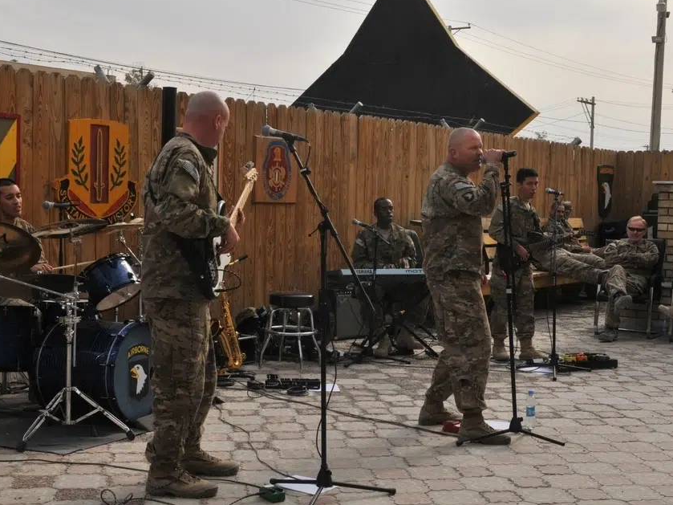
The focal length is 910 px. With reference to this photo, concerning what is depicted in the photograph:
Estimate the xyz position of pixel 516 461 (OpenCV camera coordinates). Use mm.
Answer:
(1147, 1331, 5766)

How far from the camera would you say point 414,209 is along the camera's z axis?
12.3 m

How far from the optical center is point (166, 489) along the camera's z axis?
490 centimetres

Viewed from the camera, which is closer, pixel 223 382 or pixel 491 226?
pixel 223 382

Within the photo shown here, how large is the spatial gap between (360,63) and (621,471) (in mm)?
16620

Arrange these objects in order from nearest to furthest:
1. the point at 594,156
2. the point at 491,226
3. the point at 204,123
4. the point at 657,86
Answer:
the point at 204,123, the point at 491,226, the point at 594,156, the point at 657,86

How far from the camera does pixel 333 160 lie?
11.0 metres

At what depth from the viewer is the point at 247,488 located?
5113mm

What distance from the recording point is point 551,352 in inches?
379

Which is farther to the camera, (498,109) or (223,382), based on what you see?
(498,109)

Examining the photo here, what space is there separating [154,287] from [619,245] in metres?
8.79

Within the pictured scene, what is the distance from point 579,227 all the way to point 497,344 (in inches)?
270

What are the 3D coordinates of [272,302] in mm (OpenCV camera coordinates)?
(-652, 506, 9231)

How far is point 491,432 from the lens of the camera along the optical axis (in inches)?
243

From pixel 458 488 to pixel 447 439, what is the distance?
1097mm

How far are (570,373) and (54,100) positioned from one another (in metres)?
5.53

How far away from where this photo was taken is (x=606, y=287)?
11749 millimetres

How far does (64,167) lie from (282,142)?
2.86m

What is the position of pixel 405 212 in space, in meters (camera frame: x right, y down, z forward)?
(0.93, -0.54, 12.17)

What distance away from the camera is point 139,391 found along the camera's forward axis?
6552 mm

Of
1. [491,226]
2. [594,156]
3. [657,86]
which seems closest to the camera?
[491,226]

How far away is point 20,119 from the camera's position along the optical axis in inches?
301

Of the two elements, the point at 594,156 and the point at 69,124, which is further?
the point at 594,156
